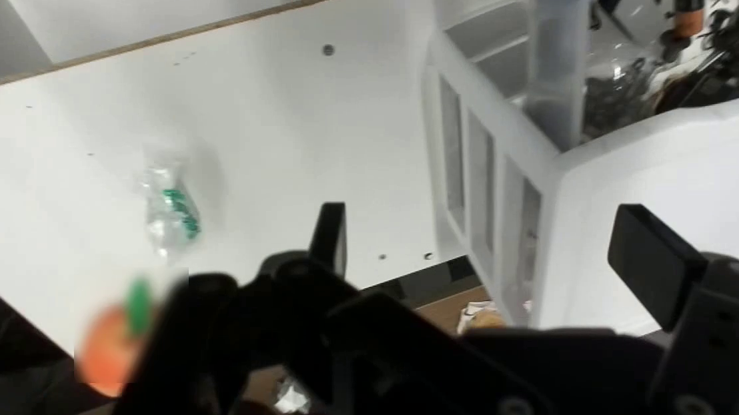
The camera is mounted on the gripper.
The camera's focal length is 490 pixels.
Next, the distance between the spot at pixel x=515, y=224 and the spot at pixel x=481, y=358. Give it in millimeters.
222

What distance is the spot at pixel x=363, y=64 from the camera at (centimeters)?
33.9

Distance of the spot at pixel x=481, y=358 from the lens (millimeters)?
76

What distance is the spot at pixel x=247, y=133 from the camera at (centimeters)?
35.4

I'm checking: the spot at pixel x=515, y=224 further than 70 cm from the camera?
no

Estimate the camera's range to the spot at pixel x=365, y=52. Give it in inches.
13.1

